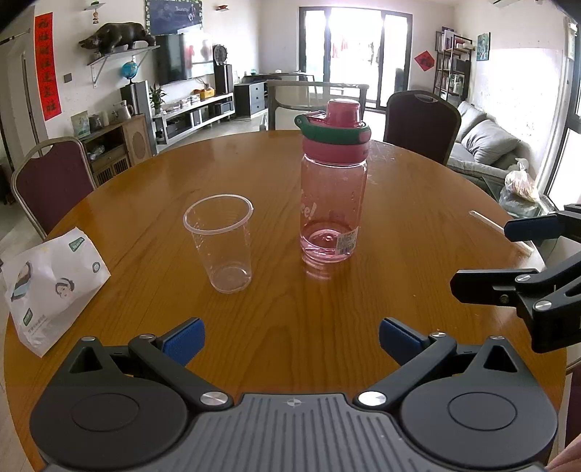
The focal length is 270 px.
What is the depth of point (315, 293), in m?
0.28
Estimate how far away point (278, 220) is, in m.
0.38
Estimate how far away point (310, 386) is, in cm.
20.2
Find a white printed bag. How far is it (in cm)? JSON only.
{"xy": [63, 282], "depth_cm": 23.0}
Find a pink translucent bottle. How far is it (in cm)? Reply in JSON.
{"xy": [336, 141], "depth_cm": 22.0}
